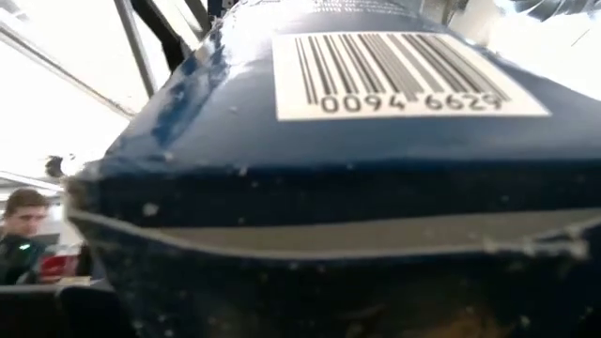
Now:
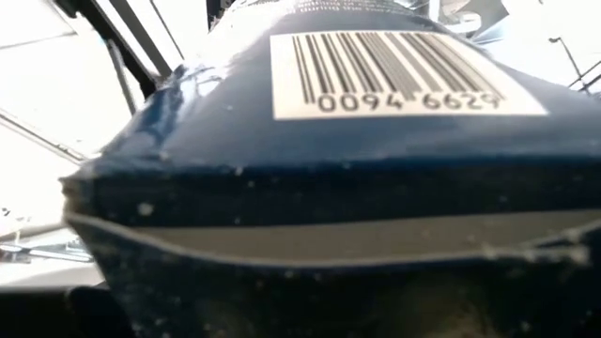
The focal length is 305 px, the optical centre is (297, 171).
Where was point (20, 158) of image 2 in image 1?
[80, 111]
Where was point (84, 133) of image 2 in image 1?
[136, 90]
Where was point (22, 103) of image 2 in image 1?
[78, 57]
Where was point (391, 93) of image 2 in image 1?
moved
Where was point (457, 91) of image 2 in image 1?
moved
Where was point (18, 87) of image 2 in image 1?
[73, 40]
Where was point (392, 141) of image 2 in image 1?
moved
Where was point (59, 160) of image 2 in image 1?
[114, 115]
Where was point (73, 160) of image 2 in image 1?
[127, 116]
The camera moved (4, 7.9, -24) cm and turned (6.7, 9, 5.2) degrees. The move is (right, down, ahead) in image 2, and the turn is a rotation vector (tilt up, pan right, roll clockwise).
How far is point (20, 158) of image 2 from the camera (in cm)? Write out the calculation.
In image 1: (80, 111)
Lens distortion: small
With the camera's turn undone = (80, 111) rotated by (-6.7, -9, -5.2) degrees = (-2, 166)
Parallax in x = -2 − 20 = -22 px
Pixels from centre = -2 − 297 = -299 px
Depth = (focal length × move right − pixels from centre × move ahead) / parallax = (305 × 4 − (-299) × (-24)) / (-22) = (1220 − 7176) / (-22) = -5956 / (-22) = 270.7 cm
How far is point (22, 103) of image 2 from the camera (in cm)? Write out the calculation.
In image 1: (78, 57)
Lens distortion: small
With the camera's turn undone = (78, 57) rotated by (-6.7, -9, -5.2) degrees = (-4, 108)
Parallax in x = -4 − 22 = -26 px
Pixels from centre = -4 − 297 = -301 px
Depth = (focal length × move right − pixels from centre × move ahead) / parallax = (305 × 4 − (-301) × (-24)) / (-26) = (1220 − 7224) / (-26) = -6004 / (-26) = 230.9 cm
